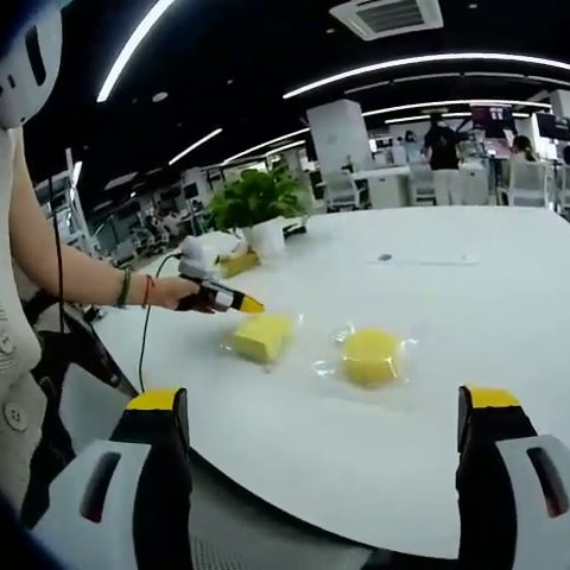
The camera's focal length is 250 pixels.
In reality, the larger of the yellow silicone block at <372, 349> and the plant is the plant.
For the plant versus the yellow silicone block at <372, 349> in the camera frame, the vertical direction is up.
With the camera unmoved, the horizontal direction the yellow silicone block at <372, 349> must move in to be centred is left.
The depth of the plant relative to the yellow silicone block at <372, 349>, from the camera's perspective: farther.
